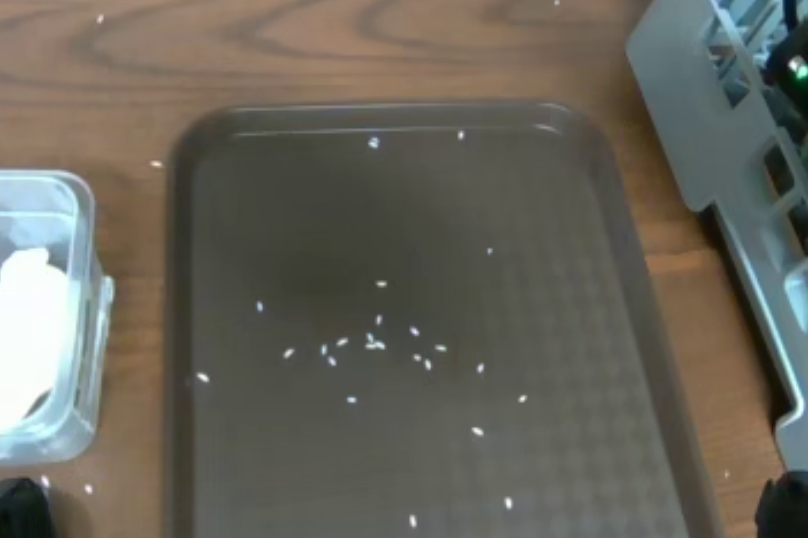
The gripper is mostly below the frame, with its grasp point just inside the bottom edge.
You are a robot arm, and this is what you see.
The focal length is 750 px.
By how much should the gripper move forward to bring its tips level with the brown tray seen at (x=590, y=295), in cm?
About 35.0cm.

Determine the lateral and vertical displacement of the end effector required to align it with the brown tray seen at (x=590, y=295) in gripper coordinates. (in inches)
Right 4.6in, then down 6.6in.

